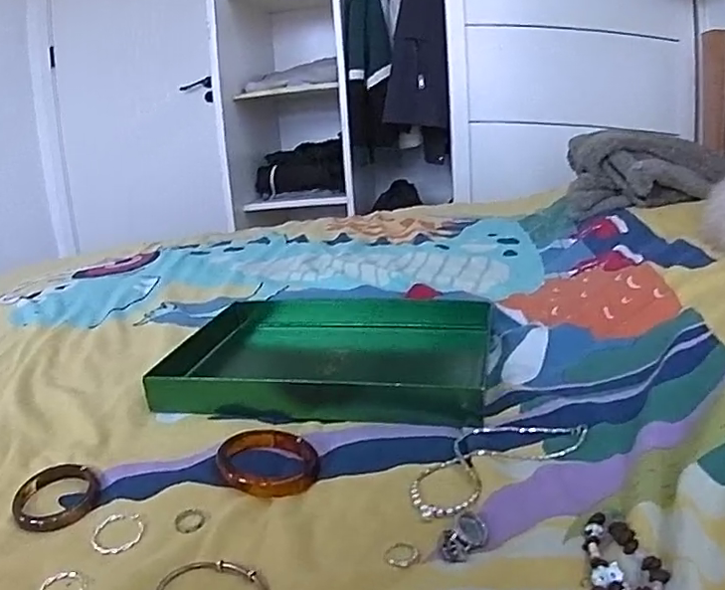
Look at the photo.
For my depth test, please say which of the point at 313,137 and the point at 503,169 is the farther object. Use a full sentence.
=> Checking the point at 313,137 against the point at 503,169, the farther from the camera turns out to be the point at 313,137.
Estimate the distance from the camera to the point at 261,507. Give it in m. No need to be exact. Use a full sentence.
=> The camera depth at the point at 261,507 is 0.4 meters.
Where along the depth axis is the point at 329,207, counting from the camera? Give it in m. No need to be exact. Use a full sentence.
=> The point at 329,207 lies at roughly 2.1 meters from the camera.
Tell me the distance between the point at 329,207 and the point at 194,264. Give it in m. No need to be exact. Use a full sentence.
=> The estimated distance from the point at 194,264 to the point at 329,207 is 1.0 meters.
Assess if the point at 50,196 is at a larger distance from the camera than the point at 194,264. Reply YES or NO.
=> YES
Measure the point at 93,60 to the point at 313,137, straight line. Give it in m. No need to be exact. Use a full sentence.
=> A string stretched from the point at 93,60 to the point at 313,137 would measure 1.1 meters.
